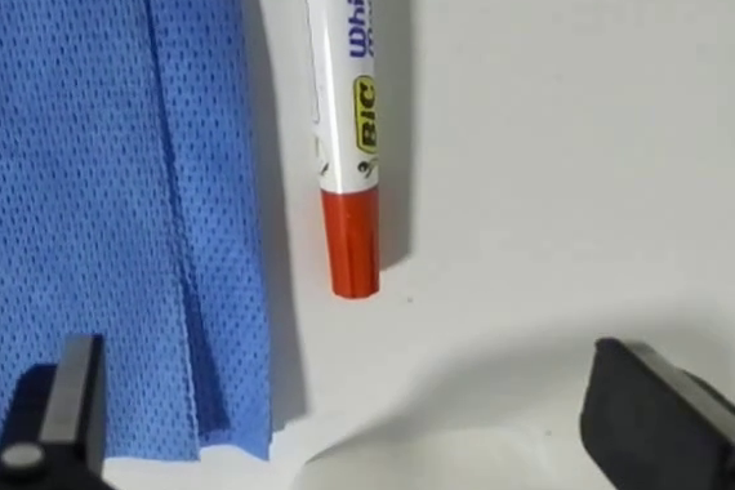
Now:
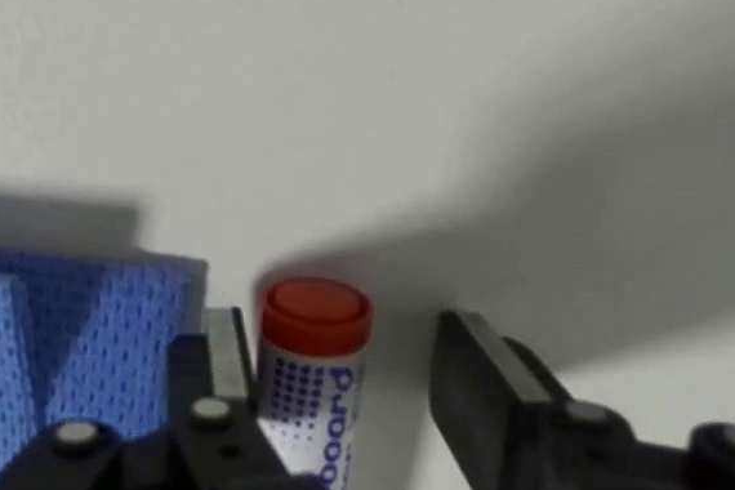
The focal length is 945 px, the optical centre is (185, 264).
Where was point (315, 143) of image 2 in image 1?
out of view
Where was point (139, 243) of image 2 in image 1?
out of view
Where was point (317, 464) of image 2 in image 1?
out of view
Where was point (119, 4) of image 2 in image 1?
out of view
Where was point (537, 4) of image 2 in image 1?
out of view
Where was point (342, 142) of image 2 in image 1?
out of view
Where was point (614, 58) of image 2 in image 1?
out of view
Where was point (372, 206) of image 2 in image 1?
out of view
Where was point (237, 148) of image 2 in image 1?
out of view
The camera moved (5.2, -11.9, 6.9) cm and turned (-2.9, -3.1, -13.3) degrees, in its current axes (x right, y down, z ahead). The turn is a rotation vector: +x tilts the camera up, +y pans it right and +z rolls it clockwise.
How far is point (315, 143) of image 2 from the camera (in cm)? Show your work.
Same point in image 1: out of view, so can't triangulate
Depth ≈ 16.8 cm
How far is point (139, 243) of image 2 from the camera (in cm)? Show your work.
Same point in image 1: out of view, so can't triangulate
Depth ≈ 18.2 cm
